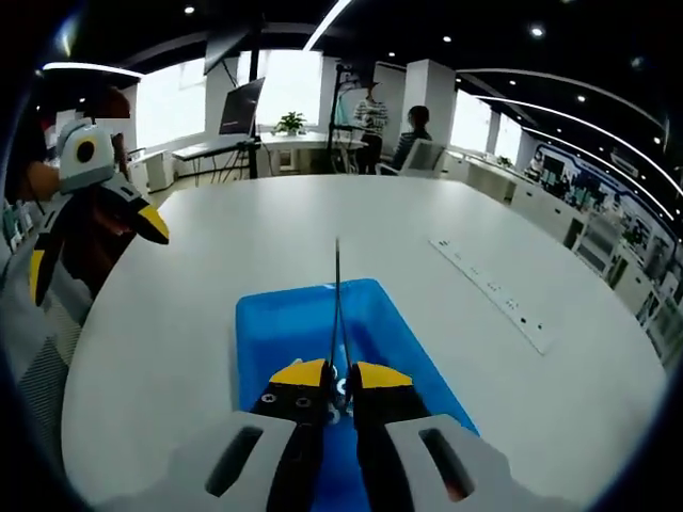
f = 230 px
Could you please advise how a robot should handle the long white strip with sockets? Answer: Grip it gently by its sides, keeping the jaws well clear of the sockets.
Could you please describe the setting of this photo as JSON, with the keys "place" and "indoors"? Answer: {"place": "office", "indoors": true}
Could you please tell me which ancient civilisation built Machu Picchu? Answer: The Inca
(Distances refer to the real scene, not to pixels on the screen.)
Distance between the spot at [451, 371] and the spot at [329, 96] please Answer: around 4.641 metres
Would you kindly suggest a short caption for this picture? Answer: Gripper reaching over a blue tray
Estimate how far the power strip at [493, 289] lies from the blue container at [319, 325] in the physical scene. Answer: around 0.258 metres
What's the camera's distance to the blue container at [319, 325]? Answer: around 0.203 metres
